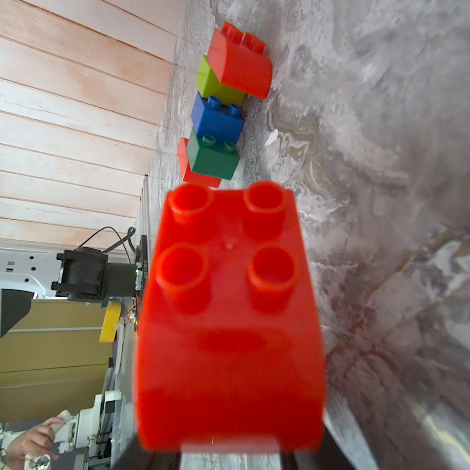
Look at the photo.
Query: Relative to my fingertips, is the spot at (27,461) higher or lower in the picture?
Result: Lower
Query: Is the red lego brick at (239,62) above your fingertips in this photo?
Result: Yes
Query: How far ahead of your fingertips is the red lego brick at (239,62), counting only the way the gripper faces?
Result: Approximately 4.7 in
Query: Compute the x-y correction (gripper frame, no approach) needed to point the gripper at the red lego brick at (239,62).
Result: 0.1 in to the right; 4.0 in up
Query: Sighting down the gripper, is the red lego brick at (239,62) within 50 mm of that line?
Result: No
